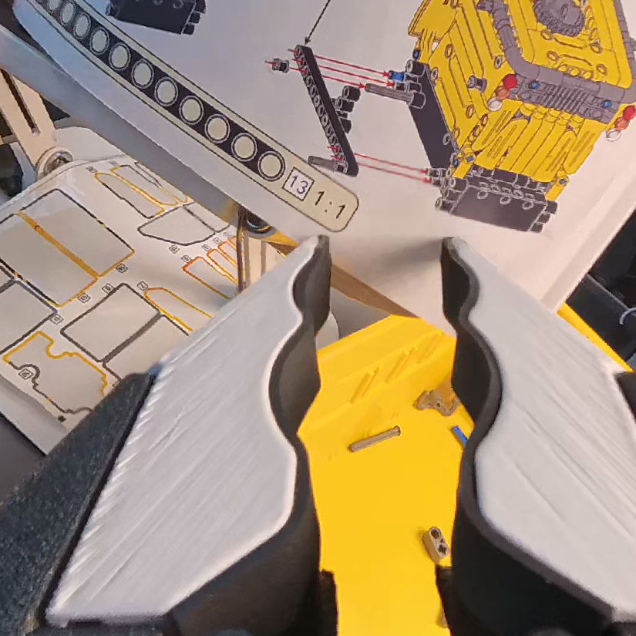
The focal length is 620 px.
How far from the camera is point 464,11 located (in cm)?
13.3

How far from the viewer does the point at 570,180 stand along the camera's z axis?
0.448ft

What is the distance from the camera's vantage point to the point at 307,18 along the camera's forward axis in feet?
0.477

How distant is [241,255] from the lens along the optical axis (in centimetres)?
27.5

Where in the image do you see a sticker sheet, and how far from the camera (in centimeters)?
[38, 302], 32.0 centimeters

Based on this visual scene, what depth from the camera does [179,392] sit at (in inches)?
3.67

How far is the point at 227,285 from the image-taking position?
36.2 centimetres

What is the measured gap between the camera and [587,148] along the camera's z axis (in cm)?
13.4

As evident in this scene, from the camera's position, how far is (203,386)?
3.71 inches

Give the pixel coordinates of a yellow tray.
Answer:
[375, 406]
